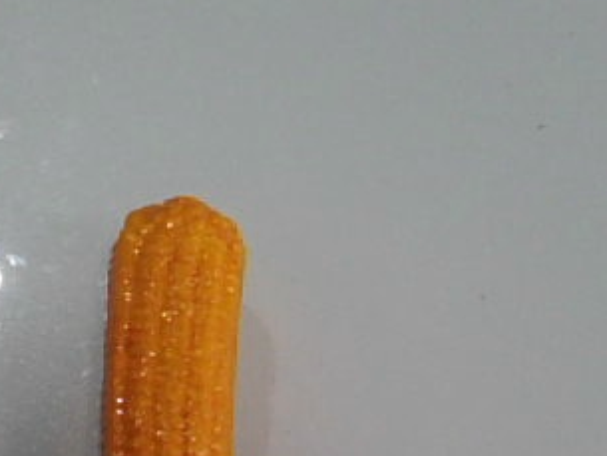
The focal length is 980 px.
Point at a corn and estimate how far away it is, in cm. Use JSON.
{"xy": [176, 295], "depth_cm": 30.9}
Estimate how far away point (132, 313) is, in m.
0.309
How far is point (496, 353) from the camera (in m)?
0.345
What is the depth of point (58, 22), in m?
0.421
